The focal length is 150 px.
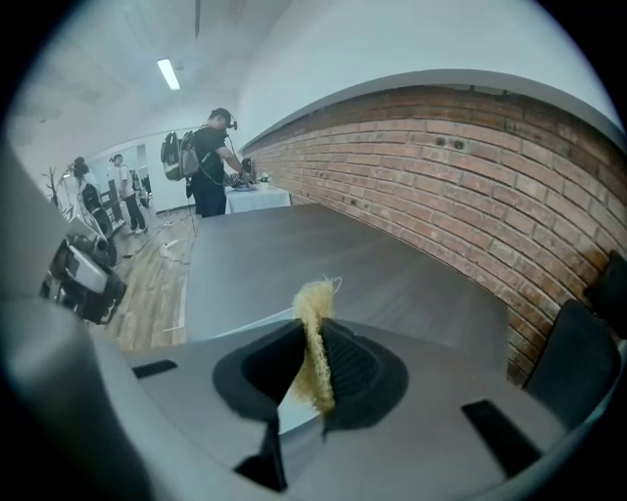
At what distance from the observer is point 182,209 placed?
3220 mm

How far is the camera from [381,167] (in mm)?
620

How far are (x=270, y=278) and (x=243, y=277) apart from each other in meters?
0.074

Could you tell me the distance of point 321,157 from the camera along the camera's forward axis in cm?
94.9

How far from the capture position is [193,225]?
2.442 metres

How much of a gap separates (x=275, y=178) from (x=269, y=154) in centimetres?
40.1

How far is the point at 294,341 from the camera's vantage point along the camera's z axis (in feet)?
0.295

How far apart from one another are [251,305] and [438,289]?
1.673ft

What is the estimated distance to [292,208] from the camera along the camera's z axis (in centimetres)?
91.0

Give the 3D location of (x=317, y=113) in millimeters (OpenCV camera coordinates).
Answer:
(42, -962, 848)

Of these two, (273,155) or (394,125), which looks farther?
(273,155)

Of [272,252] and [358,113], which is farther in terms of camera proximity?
[358,113]

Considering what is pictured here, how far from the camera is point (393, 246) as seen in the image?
1.860ft

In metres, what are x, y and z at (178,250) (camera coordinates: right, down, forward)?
(-1.934, 0.031, 1.726)

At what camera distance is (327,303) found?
4.75 inches

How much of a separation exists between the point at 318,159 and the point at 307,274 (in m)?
0.929

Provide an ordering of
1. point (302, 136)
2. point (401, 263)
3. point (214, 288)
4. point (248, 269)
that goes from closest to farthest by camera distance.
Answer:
point (214, 288) < point (248, 269) < point (401, 263) < point (302, 136)

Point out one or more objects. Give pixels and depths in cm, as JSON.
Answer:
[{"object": "straw-coloured scrubber", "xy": [314, 303], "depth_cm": 11.8}]
